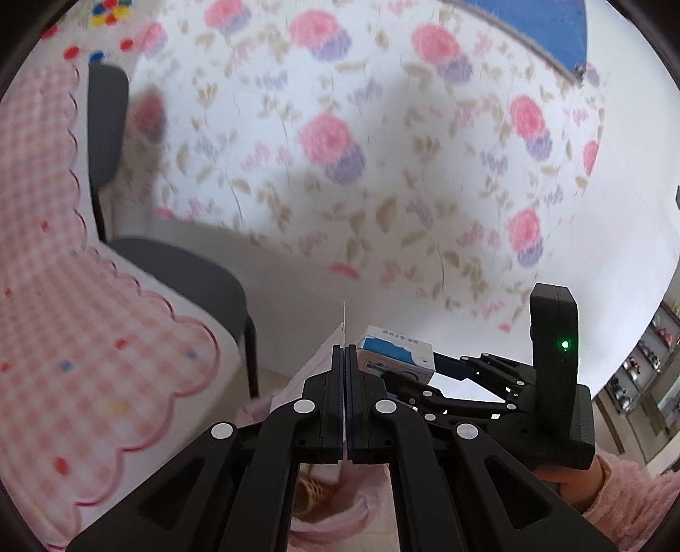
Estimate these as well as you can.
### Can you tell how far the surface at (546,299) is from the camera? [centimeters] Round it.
Approximately 10cm.

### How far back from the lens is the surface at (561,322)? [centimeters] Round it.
Approximately 10cm.

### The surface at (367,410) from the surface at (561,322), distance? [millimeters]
Close to 106mm.

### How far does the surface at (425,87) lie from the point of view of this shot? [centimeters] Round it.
I'd say 39cm.

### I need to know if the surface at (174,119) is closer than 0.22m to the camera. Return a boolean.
False

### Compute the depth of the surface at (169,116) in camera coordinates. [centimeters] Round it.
Looks like 43cm.

